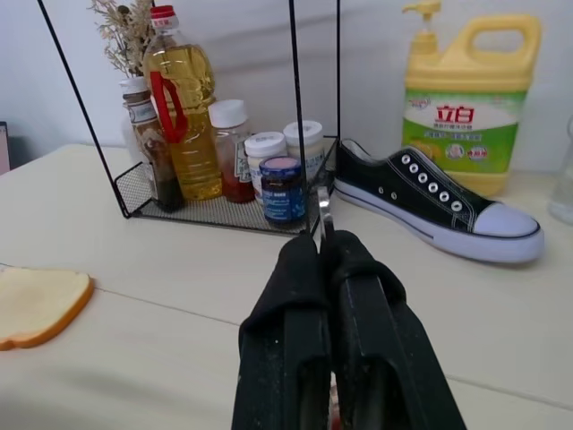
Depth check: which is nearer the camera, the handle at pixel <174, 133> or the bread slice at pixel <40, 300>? The closer one is the bread slice.
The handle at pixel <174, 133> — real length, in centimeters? My estimate is 9.3 cm.
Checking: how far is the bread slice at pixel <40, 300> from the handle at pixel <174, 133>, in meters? Approximately 0.258 m.
